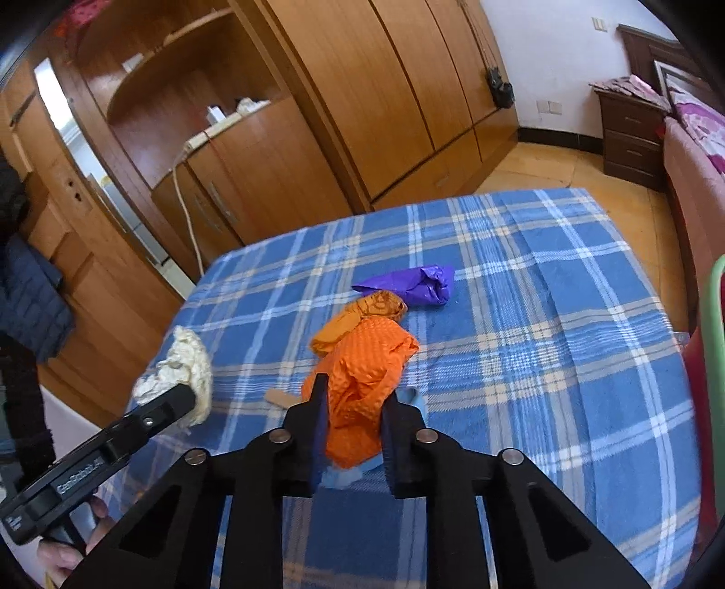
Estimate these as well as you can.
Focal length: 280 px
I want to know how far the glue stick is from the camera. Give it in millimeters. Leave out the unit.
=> not in this picture
Locate the purple wrapper and estimate the distance from the camera (millimeters).
=> (417,283), 193mm
How far is the spot at pixel (186,461) from where the picture was taken? Give it in millimeters. Leave out the unit.
=> 61
Does the spot at pixel (218,260) lie farther from the camera than the spot at pixel (269,438)? True or false?
=> true
